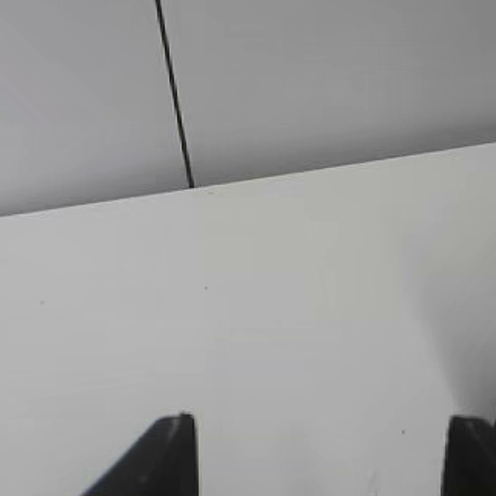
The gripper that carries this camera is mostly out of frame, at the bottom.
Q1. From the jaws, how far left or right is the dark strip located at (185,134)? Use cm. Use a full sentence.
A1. The lateral offset of the dark strip located at (185,134) from the gripper fingertips is 8.4 cm to the left.

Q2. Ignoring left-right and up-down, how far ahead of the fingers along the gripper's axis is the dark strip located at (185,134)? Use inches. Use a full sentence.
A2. The along-axis distance from the fingertips to the dark strip located at (185,134) works out to 15.4 in.

